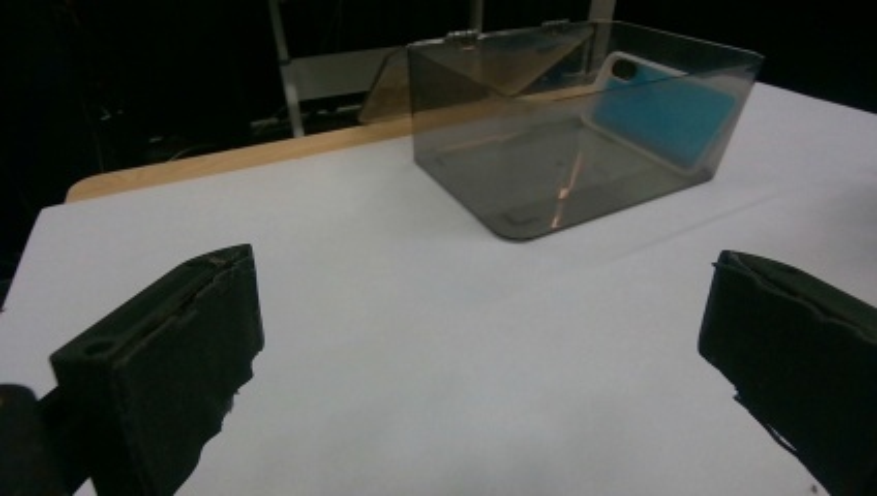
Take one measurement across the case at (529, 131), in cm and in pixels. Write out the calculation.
Actual size ~ 25.6 cm
Endpoints: (415, 143), (740, 110)
Apparent size = sqrt((740 - 415)**2 + (143 - 110)**2) = 327 px
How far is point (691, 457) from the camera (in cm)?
18.8
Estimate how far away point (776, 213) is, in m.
0.341
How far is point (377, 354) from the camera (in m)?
0.235
